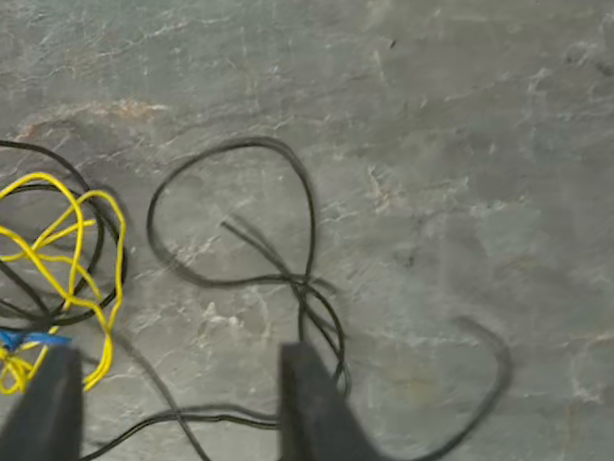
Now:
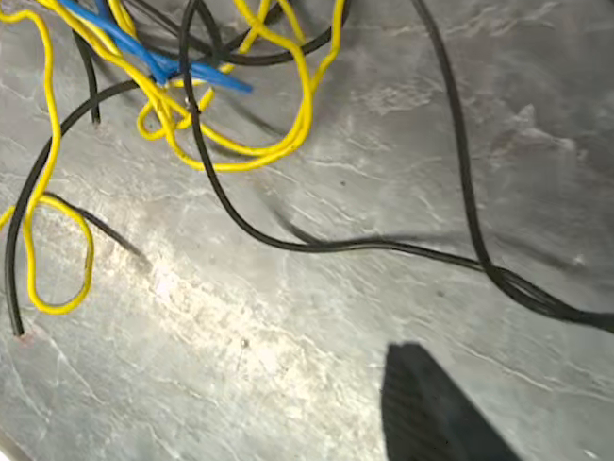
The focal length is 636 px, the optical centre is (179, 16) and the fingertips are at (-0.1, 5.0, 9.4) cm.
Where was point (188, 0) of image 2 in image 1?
[23, 291]
